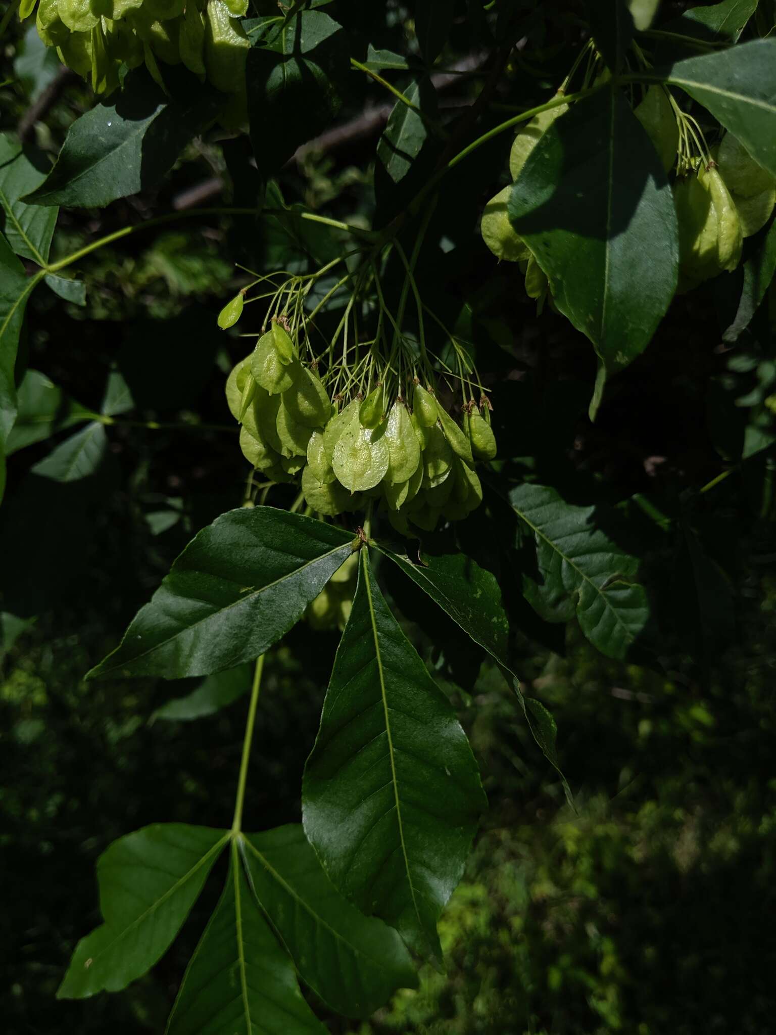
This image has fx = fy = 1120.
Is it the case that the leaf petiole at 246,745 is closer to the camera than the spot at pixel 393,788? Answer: No
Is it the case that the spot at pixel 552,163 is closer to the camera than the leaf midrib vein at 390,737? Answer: Yes
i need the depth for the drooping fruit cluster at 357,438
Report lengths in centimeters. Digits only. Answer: 26.0
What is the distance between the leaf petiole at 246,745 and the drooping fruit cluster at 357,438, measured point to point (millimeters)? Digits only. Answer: 149
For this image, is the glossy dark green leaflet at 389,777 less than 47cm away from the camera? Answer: Yes
